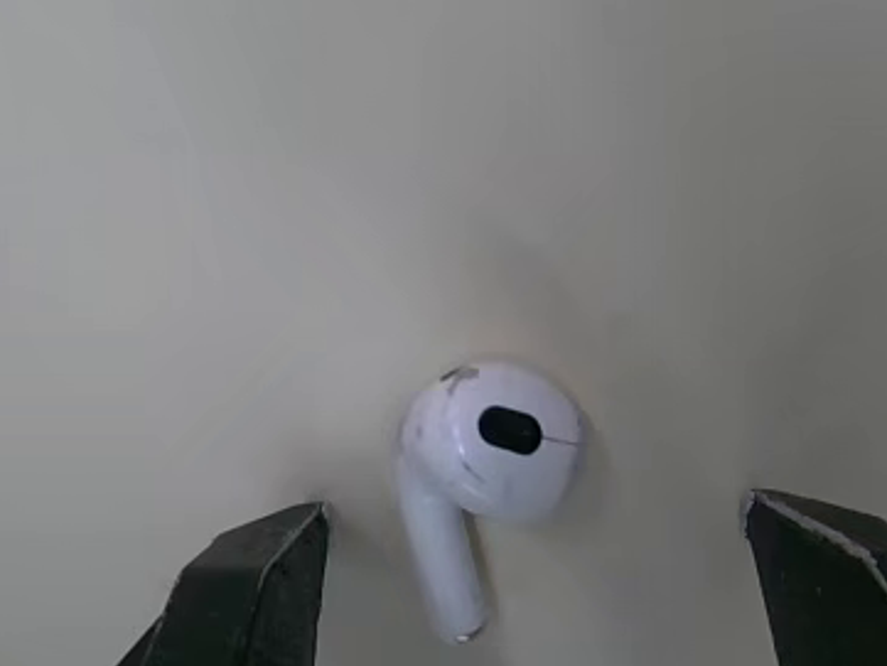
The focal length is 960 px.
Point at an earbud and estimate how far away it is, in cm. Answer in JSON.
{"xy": [490, 436], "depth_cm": 9.2}
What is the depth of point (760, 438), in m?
0.098
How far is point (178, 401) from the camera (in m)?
0.101
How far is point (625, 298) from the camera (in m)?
0.094
